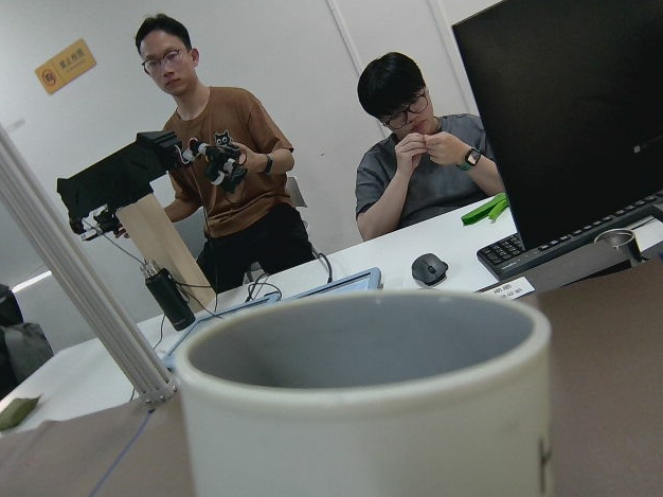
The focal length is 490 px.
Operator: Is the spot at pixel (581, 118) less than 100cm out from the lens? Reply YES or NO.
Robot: YES.
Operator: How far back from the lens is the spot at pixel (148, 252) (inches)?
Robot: 61.0in.
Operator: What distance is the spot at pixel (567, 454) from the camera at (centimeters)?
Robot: 41.2cm.
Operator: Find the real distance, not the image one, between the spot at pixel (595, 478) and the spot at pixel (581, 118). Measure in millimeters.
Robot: 429mm.
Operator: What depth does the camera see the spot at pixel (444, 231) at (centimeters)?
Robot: 123.5cm.
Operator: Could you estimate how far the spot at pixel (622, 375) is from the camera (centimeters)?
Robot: 45.7cm.
